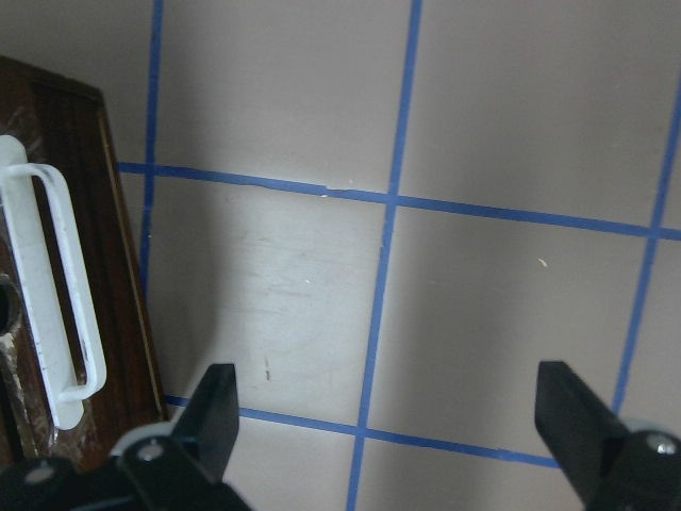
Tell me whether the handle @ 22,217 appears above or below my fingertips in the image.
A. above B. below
A
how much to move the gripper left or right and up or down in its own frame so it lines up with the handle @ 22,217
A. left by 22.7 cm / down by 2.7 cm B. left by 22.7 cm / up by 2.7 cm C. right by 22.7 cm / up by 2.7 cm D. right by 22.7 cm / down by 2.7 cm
B
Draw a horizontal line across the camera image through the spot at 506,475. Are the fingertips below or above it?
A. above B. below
A
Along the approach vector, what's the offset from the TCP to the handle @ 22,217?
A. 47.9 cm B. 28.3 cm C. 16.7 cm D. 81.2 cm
C
